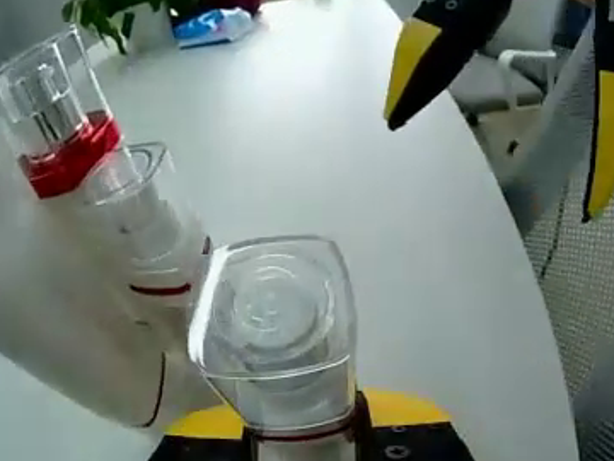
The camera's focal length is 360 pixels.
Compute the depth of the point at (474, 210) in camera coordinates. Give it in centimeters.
23
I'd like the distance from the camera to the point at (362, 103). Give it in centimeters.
36
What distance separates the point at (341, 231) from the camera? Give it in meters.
0.24
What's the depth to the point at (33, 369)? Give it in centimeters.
8
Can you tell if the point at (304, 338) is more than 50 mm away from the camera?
yes
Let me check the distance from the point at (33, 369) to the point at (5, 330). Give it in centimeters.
2
